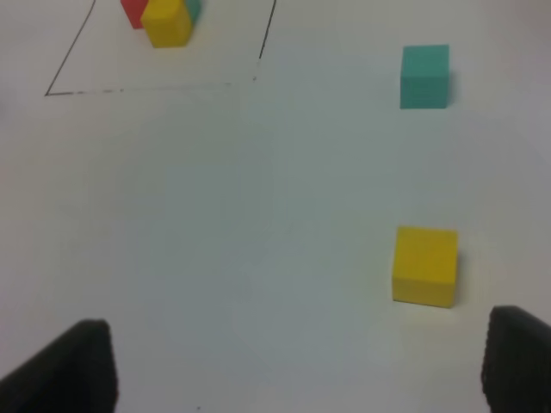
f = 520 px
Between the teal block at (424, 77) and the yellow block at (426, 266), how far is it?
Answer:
182 mm
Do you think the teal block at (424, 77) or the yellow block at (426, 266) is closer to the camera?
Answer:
the yellow block
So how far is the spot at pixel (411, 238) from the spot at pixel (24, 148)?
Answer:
414 mm
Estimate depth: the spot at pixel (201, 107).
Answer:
545 mm
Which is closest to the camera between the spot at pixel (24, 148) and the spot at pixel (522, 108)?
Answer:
the spot at pixel (522, 108)
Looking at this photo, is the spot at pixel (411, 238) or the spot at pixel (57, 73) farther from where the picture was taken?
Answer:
the spot at pixel (57, 73)
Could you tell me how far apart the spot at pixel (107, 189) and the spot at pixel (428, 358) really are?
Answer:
321 mm
